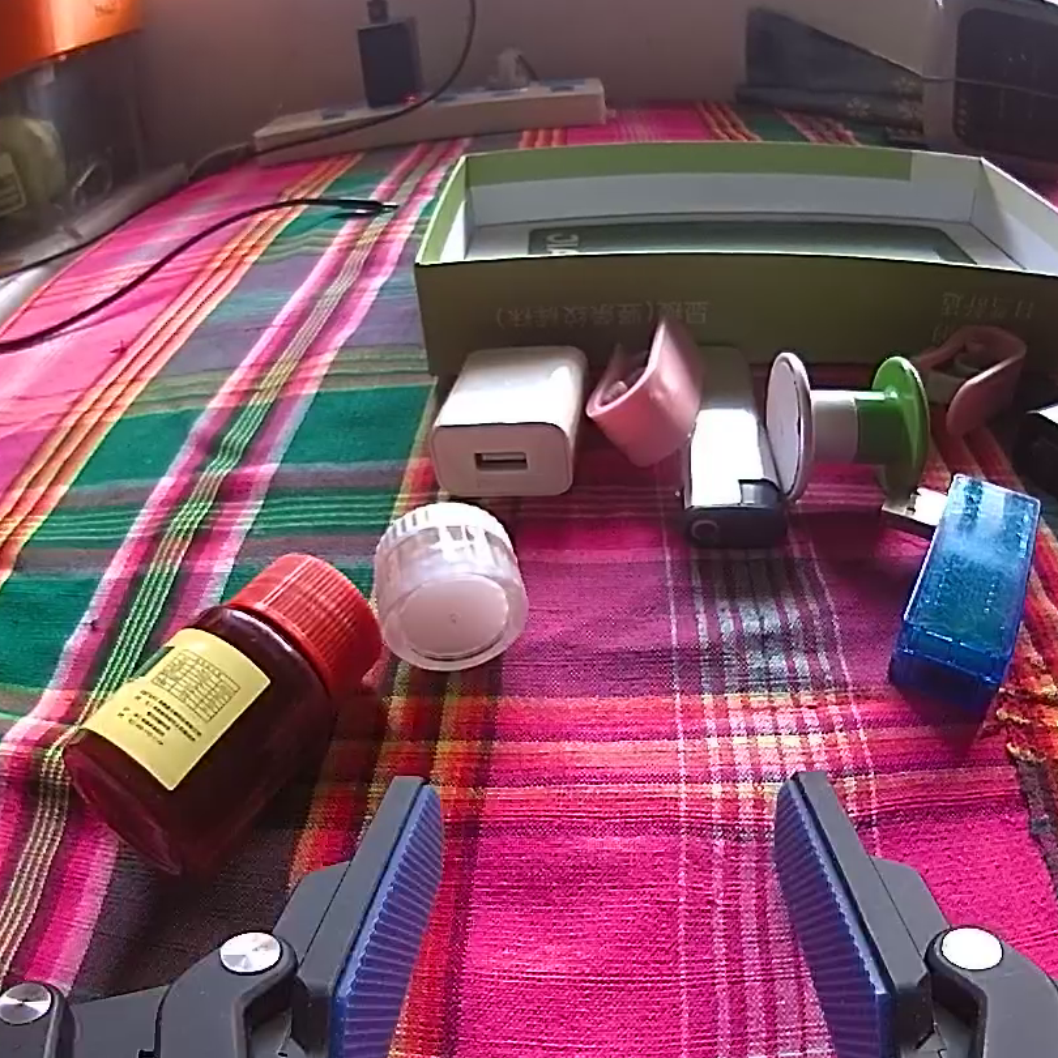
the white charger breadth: 0.033 metres.
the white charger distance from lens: 0.176 metres.
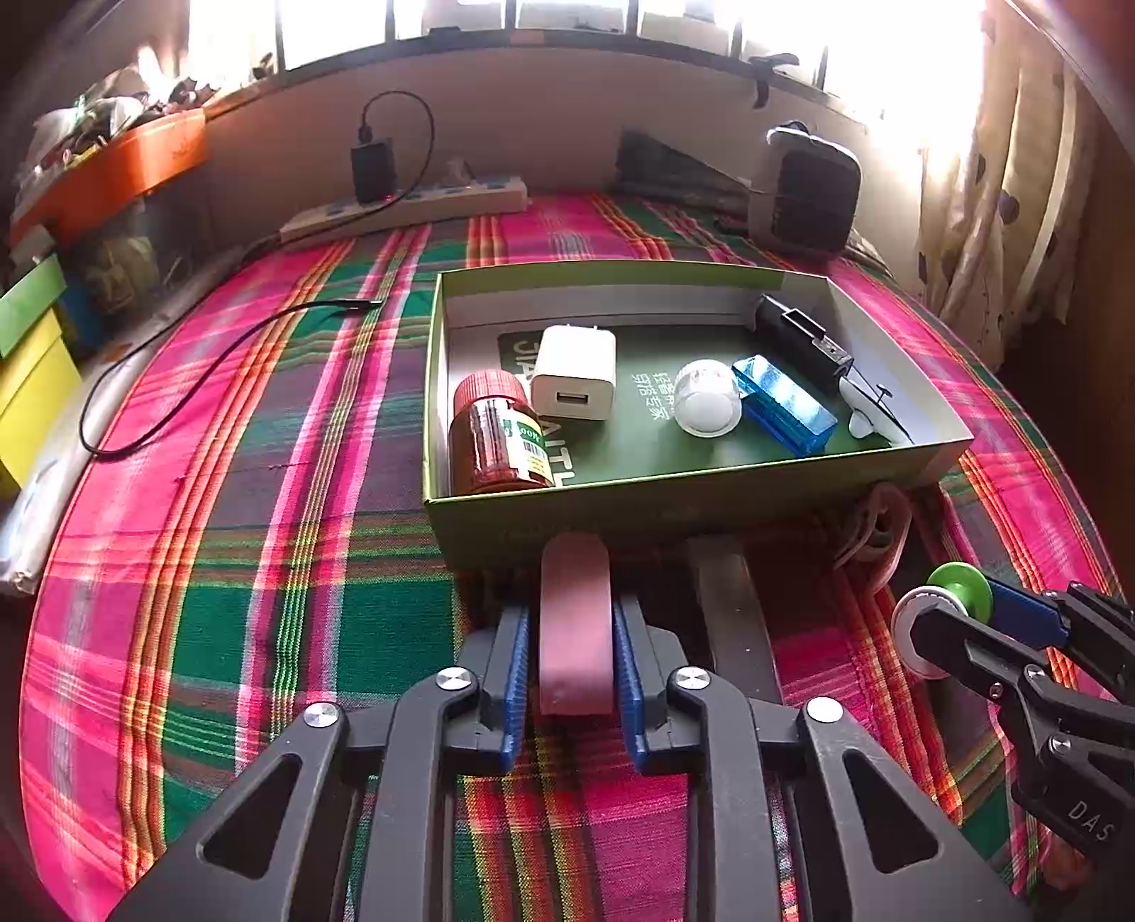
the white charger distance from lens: 0.163 metres.
